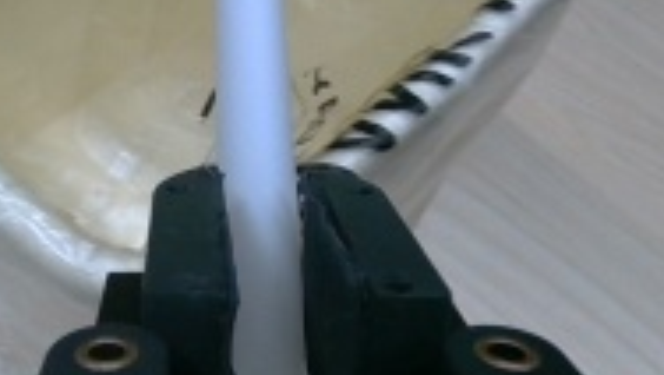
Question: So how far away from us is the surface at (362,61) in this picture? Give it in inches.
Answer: 10.9

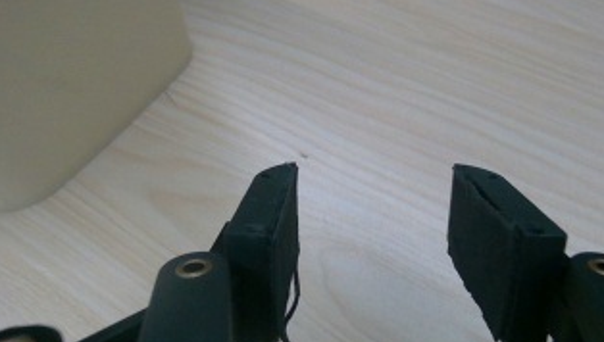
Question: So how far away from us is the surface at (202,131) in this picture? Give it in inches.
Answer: 8.9

